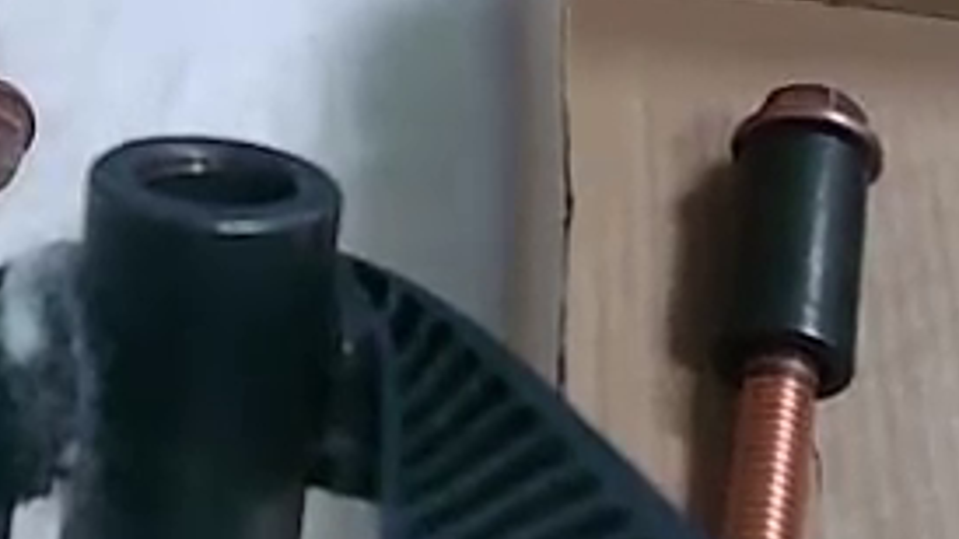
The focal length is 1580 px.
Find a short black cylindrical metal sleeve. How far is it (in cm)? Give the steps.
Position in the image: (208, 264)
Edges: (81, 395), (326, 414)
Size in pixels = √((326 − 81)² + (414 − 395)²) = 246 px
True size ≈ 1.9 cm
Depth = focal length × true size / size in pixels = 1580 × 1.9 / 246 = 12.2 cm
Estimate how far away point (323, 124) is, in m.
0.252
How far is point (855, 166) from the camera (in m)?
0.218
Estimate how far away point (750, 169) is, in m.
0.221
